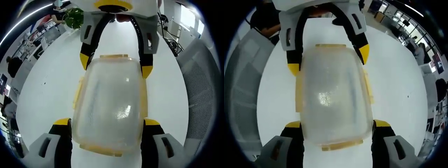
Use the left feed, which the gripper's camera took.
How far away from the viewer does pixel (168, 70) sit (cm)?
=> 19.6 cm
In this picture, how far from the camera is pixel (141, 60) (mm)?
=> 107 mm
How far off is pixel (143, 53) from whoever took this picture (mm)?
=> 96 mm
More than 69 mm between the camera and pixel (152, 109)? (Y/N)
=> Y
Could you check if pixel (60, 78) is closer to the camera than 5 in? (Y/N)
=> N
